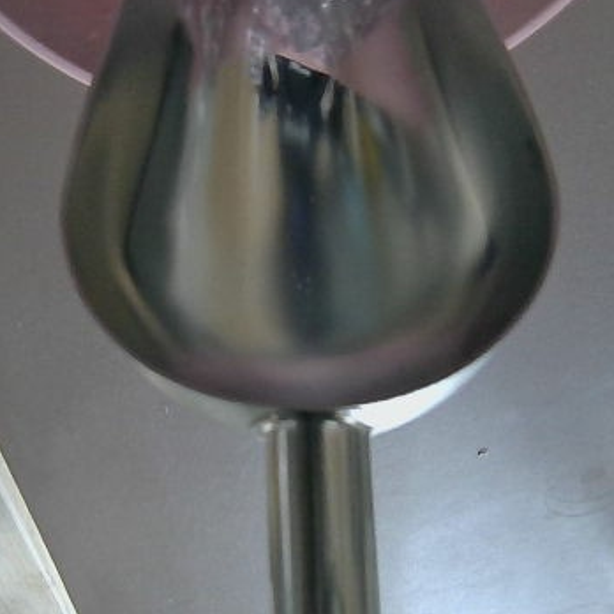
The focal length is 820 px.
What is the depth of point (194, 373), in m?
0.117
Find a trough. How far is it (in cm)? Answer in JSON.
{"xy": [313, 210], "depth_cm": 12.2}
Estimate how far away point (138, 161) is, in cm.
13.2
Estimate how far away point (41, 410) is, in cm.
42.5
